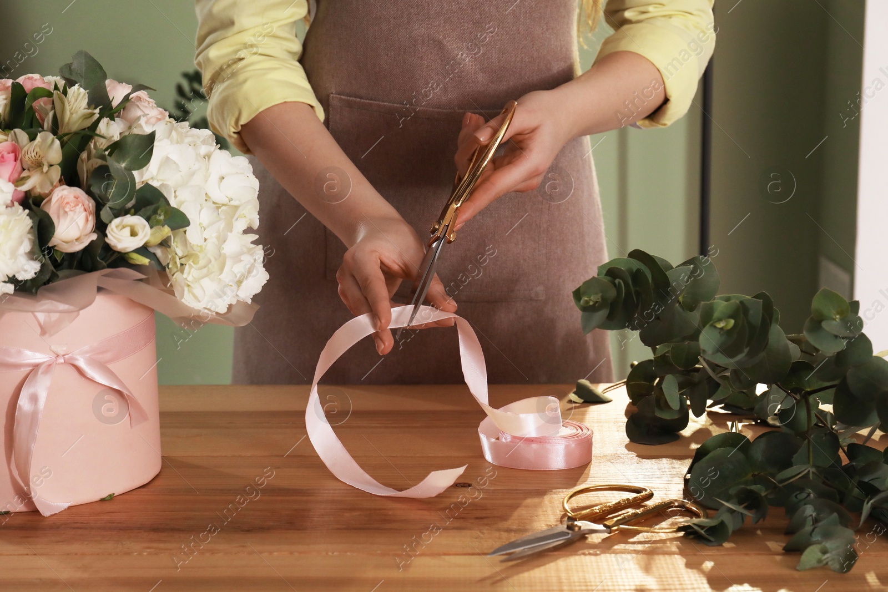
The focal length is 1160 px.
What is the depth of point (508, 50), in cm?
131.1
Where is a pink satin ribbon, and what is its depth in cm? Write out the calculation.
Pixel: (497, 431)
Opposite edges: (311, 391), (590, 442)
Span in pixels = √((590 − 311)² + (442 − 391)²) = 284 px
Real span ≈ 23.6 cm
Depth = focal length × real span / span in pixels = 1160 × 23.6 / 284 = 96.4 cm
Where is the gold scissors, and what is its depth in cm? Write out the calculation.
Pixel: (451, 212)
Opposite edges: (394, 337), (511, 100)
Span in pixels = √((511 − 394)² + (337 − 100)²) = 264 px
Real span ≈ 22.7 cm
Depth = focal length × real span / span in pixels = 1160 × 22.7 / 264 = 99.7 cm
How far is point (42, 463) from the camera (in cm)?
87.8
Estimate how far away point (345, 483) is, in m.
0.927
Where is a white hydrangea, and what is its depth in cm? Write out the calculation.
Pixel: (211, 214)
Opposite edges: (182, 124), (228, 306)
Span in pixels = √((228 − 182)² + (306 − 124)²) = 188 px
Real span ≈ 14.6 cm
Depth = focal length × real span / span in pixels = 1160 × 14.6 / 188 = 90.1 cm
